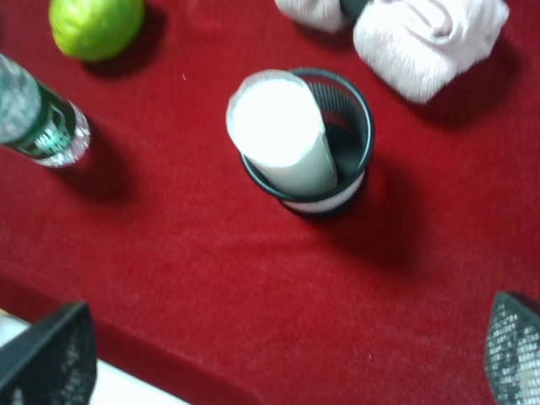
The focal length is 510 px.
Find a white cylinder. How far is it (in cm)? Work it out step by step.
Pixel: (274, 118)
Endpoints: (238, 149), (322, 121)
Apparent size = √((322 - 238)² + (149 - 121)²) = 89 px
Actual size ≈ 4.6 cm
Depth = focal length · actual size / apparent size = 510 · 4.6 / 89 = 26.4 cm
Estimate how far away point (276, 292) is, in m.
0.408
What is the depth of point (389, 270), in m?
0.395
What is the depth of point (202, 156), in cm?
43.8
